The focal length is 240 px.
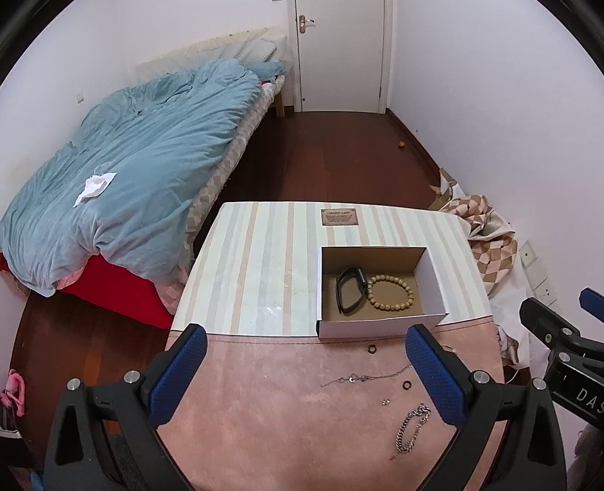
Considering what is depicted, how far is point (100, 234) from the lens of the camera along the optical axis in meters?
0.34

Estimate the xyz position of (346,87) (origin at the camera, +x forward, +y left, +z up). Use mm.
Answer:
(1948, -422, 1528)

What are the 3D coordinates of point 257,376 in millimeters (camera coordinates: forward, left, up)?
(301, 63, -184)

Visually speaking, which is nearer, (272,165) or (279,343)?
(279,343)

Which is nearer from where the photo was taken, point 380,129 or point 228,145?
point 228,145

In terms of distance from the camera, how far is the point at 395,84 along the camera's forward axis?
5.726 feet

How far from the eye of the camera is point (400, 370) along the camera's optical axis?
293 millimetres

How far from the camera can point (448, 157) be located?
3.810 feet

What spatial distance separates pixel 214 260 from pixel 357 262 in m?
0.26

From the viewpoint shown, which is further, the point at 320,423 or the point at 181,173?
the point at 181,173

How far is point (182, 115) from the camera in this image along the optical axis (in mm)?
691

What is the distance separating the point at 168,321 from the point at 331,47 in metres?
2.35

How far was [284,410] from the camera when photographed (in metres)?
0.27

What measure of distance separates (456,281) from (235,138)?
81.5 cm

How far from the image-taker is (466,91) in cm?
82.4

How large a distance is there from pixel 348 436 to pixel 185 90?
6.306 ft

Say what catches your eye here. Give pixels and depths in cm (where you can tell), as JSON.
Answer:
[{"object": "white cardboard box", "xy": [433, 279], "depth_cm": 32.0}, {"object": "striped table", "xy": [256, 263], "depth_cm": 43.1}, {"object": "pink mat", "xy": [264, 413], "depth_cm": 26.5}, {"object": "chunky silver bracelet", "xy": [411, 427]}, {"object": "blue duvet", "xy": [125, 177], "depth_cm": 39.5}, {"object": "wooden bead bracelet", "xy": [390, 293]}]

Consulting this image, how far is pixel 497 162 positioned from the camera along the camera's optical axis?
29.01 inches
